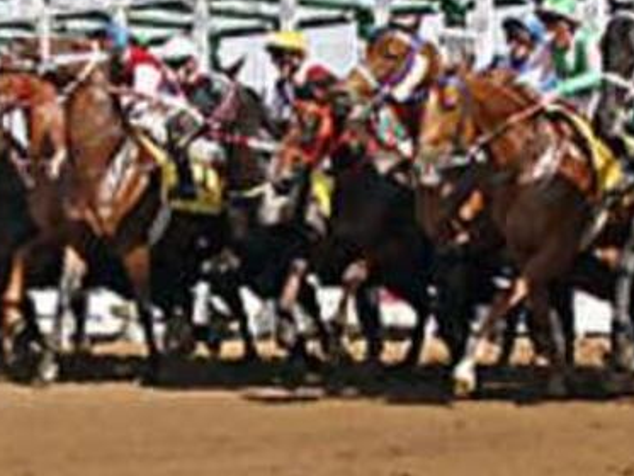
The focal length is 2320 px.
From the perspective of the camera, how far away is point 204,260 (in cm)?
2108

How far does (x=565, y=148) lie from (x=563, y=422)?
2601mm

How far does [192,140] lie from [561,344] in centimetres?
353

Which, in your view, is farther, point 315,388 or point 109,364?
point 109,364

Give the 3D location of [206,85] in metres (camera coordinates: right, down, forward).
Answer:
(-0.97, -1.33, 20.24)

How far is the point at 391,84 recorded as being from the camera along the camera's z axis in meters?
17.2

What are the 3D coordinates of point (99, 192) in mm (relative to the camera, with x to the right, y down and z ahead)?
(-1769, -365, 18817)

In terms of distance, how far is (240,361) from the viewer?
22.7 m

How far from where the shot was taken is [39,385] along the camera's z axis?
19.2 m

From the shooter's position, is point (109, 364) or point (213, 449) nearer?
point (213, 449)

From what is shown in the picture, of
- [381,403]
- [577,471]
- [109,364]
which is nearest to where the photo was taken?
[577,471]

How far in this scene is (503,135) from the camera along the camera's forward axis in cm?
1676

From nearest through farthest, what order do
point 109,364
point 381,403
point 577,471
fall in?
point 577,471 → point 381,403 → point 109,364

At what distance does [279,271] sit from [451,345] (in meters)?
2.11

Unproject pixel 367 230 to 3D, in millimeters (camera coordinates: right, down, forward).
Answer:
(410, -62, 18715)

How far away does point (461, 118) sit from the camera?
655 inches

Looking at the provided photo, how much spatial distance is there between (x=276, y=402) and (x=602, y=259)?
3238 mm

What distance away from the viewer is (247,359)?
71.4ft

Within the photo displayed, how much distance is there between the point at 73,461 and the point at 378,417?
11.3ft

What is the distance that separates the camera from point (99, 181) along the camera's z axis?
1883cm

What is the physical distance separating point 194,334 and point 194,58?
9.82 ft

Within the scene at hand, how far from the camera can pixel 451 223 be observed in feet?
56.6
